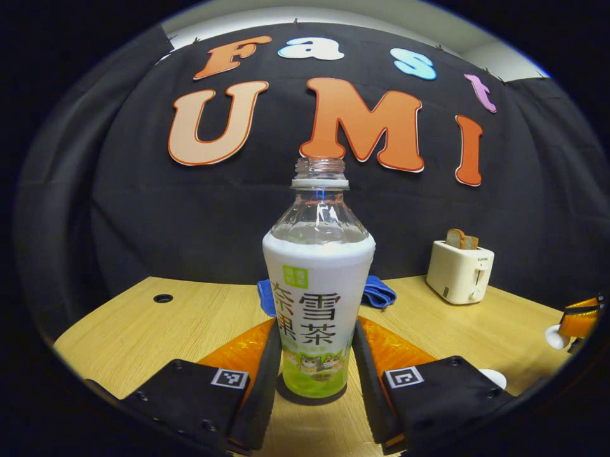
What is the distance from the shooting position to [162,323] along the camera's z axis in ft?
0.956

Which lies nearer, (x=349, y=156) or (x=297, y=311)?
(x=297, y=311)

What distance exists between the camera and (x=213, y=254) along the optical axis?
1.684 ft

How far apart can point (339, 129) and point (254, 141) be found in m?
0.222

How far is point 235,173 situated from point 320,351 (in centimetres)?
48.5

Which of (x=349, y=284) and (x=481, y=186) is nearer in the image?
(x=349, y=284)

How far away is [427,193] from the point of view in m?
0.537

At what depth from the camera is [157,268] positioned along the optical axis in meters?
0.506

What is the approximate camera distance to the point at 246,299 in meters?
0.457

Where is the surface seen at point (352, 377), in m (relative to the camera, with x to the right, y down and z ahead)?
(0.060, 0.222, 0.193)

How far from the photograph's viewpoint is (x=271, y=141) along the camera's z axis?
467 millimetres

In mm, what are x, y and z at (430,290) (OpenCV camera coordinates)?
(374, 210, 498)

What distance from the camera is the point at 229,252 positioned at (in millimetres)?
515

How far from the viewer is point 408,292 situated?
1.620 ft

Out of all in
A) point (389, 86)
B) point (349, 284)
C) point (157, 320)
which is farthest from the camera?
point (389, 86)

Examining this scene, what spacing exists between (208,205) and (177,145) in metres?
0.239

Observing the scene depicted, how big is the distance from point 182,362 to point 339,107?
0.613m
